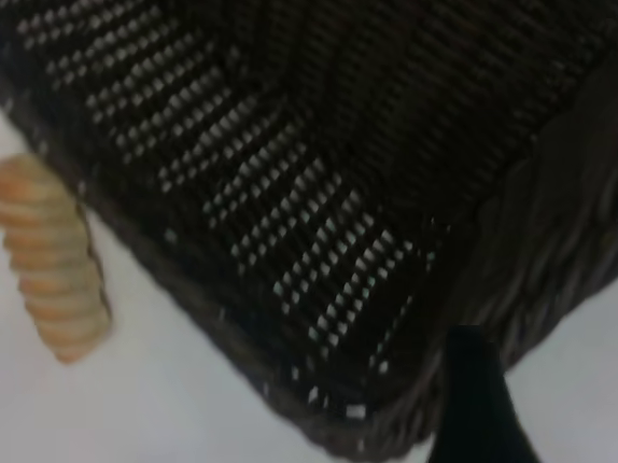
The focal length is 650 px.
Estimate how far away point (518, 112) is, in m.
0.242
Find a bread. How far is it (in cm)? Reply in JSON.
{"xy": [48, 258], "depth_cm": 44.1}
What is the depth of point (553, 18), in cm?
22.4
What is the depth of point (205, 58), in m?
0.303
